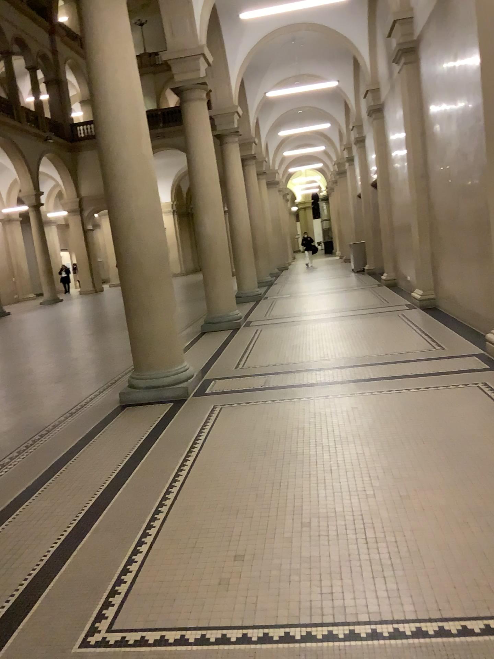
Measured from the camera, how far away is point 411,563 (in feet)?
7.69

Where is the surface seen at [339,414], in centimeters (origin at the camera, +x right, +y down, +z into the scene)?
(74, 73, 435)

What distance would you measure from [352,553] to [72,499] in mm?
1806

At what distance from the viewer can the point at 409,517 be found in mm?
2709

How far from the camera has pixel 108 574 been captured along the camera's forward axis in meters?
2.55

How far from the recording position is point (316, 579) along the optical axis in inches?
91.3

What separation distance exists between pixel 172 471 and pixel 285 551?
1.27 m

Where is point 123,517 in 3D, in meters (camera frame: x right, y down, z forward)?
(-0.69, 1.09, 3.07)

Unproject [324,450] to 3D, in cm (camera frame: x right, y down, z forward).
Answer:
(53, 86, 368)

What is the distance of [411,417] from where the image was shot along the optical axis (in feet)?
13.5

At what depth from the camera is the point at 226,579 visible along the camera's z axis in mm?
2387

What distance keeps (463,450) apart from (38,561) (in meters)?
2.51

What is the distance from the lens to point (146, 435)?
4379 millimetres

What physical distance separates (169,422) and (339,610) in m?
2.72

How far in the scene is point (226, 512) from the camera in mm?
2996

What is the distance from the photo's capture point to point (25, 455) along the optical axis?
14.0 ft

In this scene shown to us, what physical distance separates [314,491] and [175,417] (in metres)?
1.92
